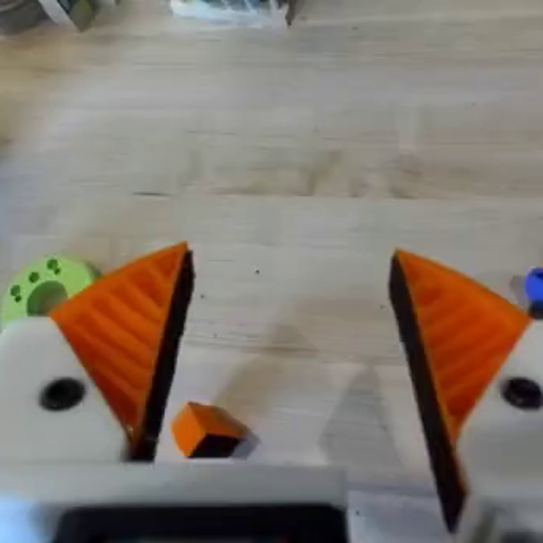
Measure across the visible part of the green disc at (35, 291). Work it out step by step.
Real size ≈ 8.7 cm
Opposite edges: (0, 316), (79, 261)
Size in pixels = √((79 − 0)² + (316 − 261)²) = 96 px
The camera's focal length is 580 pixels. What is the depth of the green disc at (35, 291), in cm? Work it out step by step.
Depth = focal length × real size ÷ size in pixels = 580 × 8.7 ÷ 96 = 52.6 cm
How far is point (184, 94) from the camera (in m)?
0.559
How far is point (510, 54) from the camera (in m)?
0.502
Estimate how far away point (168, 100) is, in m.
0.561
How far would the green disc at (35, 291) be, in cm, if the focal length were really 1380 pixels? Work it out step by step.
Depth = focal length × real size ÷ size in pixels = 1380 × 8.7 ÷ 96 = 125.1 cm
